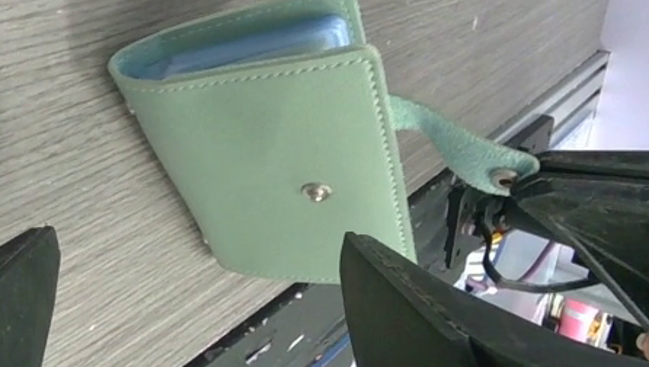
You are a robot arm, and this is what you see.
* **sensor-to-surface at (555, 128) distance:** 66.1 centimeters.
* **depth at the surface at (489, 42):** 44.8 centimeters.
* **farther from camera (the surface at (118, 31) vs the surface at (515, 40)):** The surface at (515, 40).
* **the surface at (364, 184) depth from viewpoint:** 19.4 centimeters.
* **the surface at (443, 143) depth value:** 20.4 centimeters.
